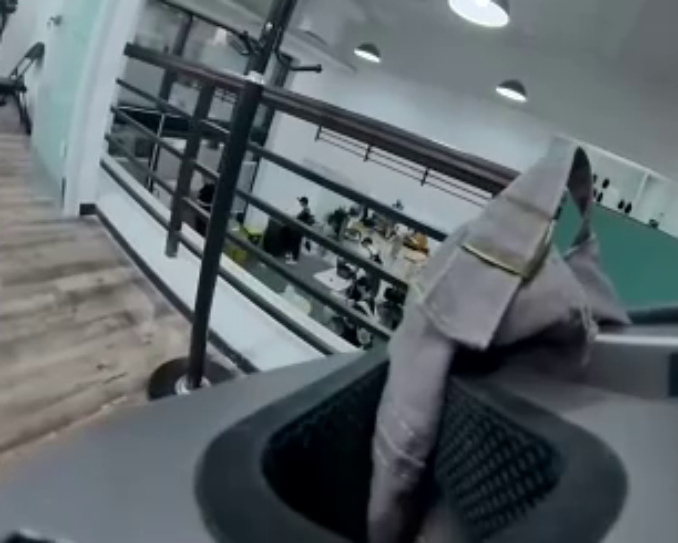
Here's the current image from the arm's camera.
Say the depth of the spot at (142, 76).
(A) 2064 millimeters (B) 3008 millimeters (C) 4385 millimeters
(C)
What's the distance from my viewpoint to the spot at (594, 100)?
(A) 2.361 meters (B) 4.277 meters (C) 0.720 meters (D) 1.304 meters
(B)
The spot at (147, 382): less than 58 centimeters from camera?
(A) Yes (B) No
(B)
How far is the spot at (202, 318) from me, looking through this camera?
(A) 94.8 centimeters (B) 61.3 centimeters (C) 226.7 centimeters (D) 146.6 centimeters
(A)
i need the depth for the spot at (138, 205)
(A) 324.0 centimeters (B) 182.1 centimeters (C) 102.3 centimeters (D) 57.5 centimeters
(B)
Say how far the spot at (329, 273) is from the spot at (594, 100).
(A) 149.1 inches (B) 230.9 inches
(B)
